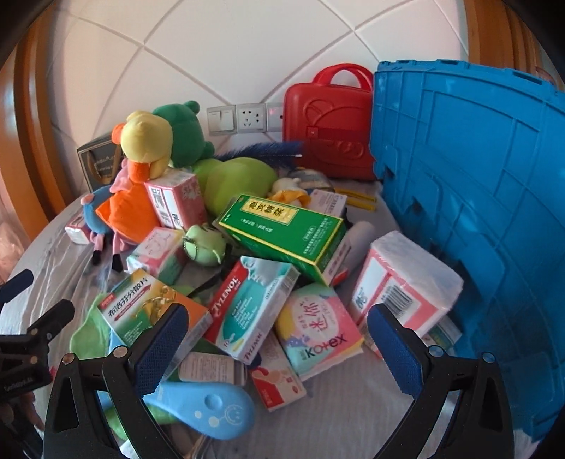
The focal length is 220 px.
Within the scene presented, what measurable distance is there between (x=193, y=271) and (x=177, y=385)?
6.72 inches

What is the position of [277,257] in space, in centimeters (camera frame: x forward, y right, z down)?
(23.0, -0.1, 1.8)

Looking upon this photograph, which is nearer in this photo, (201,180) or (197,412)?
(197,412)

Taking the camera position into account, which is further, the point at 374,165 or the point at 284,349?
the point at 374,165

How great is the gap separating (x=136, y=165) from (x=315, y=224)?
0.260 m

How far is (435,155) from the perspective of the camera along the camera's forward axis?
0.185 metres

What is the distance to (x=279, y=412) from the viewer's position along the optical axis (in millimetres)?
162

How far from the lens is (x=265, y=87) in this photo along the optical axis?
484 mm

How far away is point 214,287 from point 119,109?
0.651m

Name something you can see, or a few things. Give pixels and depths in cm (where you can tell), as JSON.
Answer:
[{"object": "pink Kotex pack", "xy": [317, 332], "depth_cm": 18.6}, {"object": "blue crate", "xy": [476, 212]}, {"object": "long green box", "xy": [283, 233], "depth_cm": 21.9}, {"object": "Tylenol box", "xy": [247, 311], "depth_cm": 19.1}]

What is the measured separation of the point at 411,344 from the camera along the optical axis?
69 millimetres

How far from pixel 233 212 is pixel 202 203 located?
72 millimetres

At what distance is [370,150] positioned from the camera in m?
0.397

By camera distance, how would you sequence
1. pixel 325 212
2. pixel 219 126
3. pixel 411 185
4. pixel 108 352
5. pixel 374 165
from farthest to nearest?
pixel 219 126
pixel 374 165
pixel 325 212
pixel 411 185
pixel 108 352

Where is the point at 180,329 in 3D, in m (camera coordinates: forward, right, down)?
(0.097, -0.050, 0.045)

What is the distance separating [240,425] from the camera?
12.2 centimetres

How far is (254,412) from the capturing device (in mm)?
132

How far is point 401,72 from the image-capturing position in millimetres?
210
